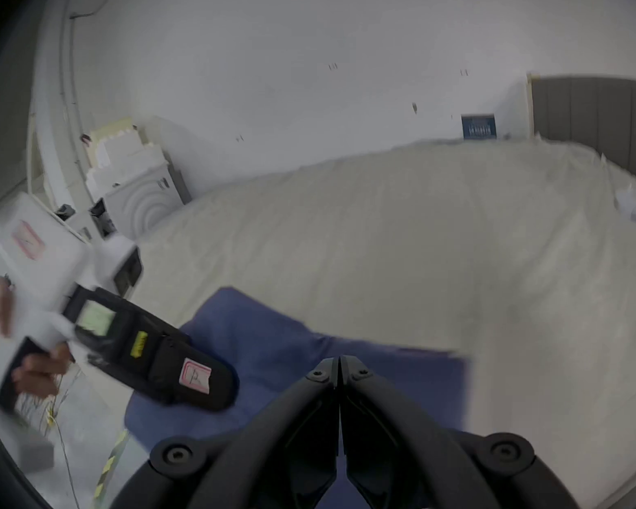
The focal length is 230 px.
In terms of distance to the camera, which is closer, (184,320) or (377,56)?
(184,320)

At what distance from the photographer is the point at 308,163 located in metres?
1.202

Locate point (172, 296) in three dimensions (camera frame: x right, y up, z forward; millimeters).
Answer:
(-278, -77, 382)

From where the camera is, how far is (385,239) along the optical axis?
326mm

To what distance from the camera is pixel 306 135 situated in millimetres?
1117

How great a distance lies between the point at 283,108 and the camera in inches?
41.89

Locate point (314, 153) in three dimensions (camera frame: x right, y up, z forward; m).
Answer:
(-0.028, 0.535, 1.159)

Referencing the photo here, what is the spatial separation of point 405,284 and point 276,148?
1.192m

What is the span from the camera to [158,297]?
0.398 meters

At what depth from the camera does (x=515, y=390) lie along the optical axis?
0.368 ft

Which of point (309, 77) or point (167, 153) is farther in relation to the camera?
point (167, 153)

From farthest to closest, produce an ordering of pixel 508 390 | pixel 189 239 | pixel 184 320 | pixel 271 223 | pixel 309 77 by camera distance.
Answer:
pixel 309 77 > pixel 189 239 > pixel 271 223 > pixel 184 320 > pixel 508 390

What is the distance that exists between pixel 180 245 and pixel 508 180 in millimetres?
841

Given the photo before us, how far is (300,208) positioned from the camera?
537mm

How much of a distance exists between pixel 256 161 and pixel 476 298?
1.351m

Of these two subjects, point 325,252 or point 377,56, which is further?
point 377,56

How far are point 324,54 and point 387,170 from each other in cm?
78.0

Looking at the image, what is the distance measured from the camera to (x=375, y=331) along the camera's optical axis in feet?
0.688

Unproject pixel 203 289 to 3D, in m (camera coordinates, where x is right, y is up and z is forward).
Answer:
(-0.198, -0.058, 0.368)

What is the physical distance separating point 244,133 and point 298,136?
34.8cm

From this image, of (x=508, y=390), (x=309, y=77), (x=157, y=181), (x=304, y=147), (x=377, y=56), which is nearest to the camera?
(x=508, y=390)

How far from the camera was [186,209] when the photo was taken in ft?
3.669

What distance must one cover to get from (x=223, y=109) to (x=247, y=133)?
0.766 feet
